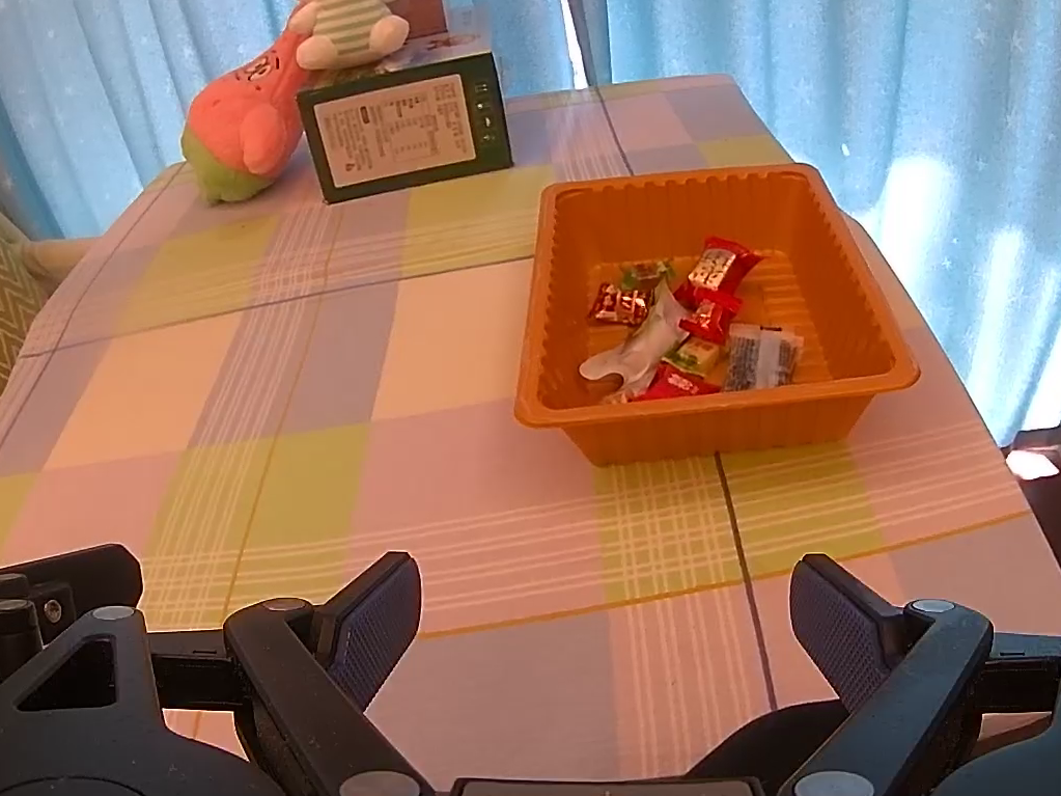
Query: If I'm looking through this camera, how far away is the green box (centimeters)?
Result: 73.7cm.
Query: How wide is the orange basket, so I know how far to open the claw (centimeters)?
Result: 21.8cm.
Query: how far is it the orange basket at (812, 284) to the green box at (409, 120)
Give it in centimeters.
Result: 43.8cm.
